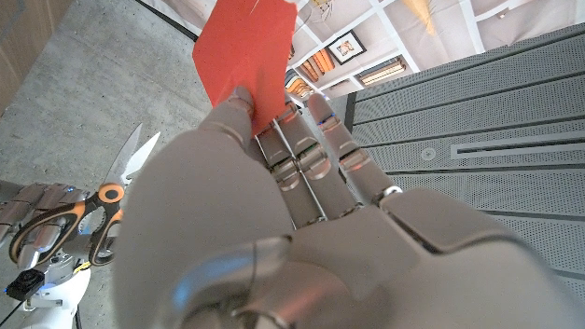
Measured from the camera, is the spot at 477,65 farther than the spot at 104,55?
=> Yes.
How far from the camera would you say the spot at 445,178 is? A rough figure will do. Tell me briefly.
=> About 118 cm from the camera.
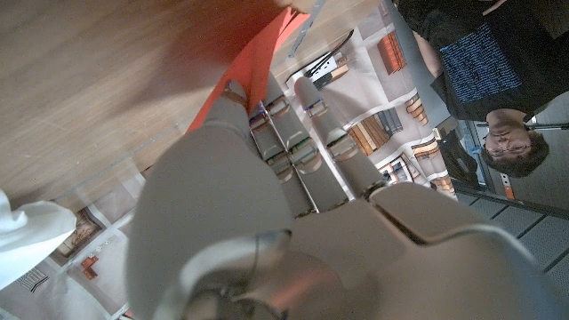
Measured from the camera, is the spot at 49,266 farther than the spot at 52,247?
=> Yes.
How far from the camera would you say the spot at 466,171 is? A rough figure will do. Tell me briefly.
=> About 166 cm from the camera.
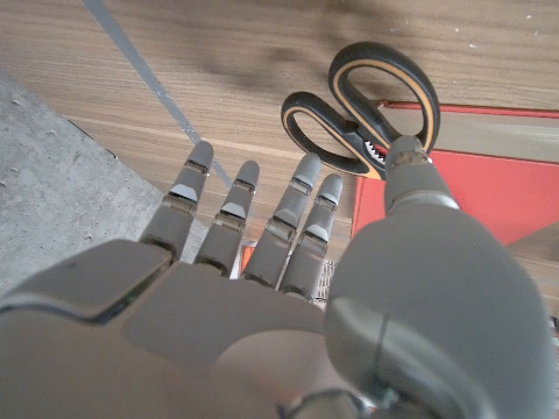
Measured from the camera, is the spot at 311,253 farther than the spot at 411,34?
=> No.
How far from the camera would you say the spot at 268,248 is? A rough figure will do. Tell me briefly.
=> About 12 cm from the camera.
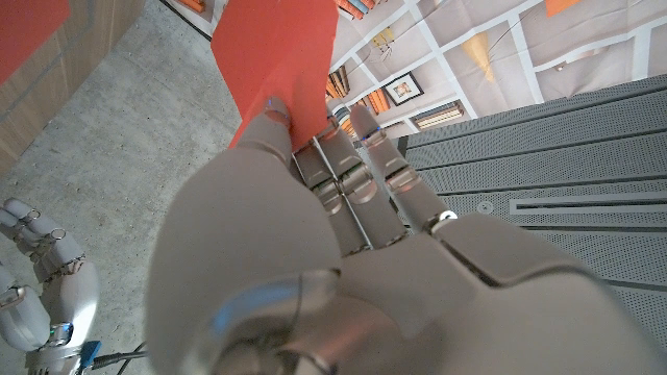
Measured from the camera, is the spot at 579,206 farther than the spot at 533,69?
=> Yes.
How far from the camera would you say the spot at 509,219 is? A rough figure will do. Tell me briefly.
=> About 119 cm from the camera.
